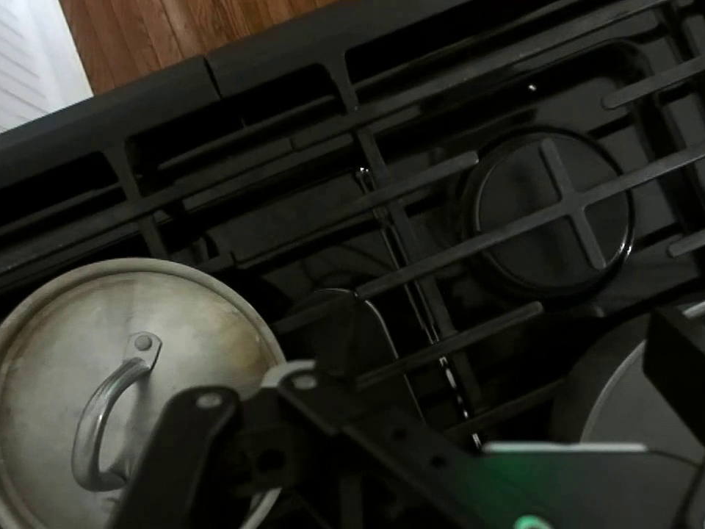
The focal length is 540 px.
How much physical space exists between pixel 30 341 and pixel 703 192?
17.48 inches

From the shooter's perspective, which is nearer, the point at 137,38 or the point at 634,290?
the point at 634,290

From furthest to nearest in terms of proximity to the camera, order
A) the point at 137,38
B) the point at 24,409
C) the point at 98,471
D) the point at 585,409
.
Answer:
1. the point at 137,38
2. the point at 24,409
3. the point at 98,471
4. the point at 585,409

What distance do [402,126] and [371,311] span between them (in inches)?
4.90

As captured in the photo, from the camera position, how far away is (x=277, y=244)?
1.082ft

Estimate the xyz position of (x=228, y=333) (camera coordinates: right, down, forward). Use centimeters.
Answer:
(-7.2, 4.1, 32.6)

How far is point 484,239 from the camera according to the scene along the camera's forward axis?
31.3 centimetres

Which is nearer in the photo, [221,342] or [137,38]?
[221,342]

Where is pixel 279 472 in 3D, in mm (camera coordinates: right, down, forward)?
(-15, 45, 117)

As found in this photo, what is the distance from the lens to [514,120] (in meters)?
0.367

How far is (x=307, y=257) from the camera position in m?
0.360

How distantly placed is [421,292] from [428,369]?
0.050 meters

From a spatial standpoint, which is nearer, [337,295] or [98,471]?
[98,471]

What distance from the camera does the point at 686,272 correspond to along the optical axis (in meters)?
0.360

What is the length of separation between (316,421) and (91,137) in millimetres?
286

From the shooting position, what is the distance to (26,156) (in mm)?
325

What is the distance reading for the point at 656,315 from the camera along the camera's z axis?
0.480 feet

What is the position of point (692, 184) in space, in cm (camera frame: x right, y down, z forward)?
(23.9, -5.7, 36.1)

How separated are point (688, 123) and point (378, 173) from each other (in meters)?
0.226

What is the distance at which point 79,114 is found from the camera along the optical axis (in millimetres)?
329

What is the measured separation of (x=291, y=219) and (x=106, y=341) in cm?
13.1

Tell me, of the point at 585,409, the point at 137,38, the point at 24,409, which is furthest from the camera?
the point at 137,38

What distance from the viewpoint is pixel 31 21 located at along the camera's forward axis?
1.117 m
